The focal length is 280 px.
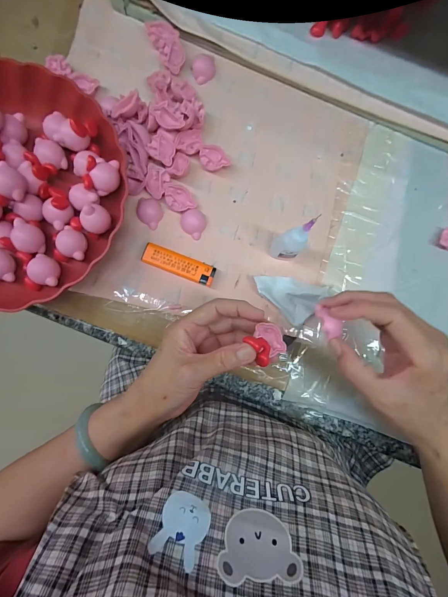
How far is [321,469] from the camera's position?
23.6 centimetres

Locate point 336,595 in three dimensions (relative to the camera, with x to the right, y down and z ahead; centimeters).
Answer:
(6.6, 17.5, 16.6)

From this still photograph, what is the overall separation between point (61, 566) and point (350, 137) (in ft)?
1.520

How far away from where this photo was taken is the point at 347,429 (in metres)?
0.322

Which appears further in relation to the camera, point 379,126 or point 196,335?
point 379,126

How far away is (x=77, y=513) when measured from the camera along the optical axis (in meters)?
0.186

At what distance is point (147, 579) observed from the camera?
15.3cm

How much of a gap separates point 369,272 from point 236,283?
15.4 cm

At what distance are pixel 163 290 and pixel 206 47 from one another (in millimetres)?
293

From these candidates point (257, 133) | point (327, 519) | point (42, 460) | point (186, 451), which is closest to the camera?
point (327, 519)

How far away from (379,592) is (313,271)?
25.9 centimetres

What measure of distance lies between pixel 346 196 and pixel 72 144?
1.013 feet

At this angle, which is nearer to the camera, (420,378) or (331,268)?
(420,378)

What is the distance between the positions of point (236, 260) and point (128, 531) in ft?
0.815

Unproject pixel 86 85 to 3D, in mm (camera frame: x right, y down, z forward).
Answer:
(-157, -244, 321)

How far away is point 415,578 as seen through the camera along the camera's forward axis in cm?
18.3

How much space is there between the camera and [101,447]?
0.809ft

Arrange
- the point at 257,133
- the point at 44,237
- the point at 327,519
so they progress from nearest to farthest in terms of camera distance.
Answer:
the point at 327,519, the point at 44,237, the point at 257,133

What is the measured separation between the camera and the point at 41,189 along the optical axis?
295 millimetres

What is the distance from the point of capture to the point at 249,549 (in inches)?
7.10

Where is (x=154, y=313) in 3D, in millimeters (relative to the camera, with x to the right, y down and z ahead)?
(-79, 17, 316)

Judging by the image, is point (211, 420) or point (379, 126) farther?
point (379, 126)

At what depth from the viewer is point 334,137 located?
340mm
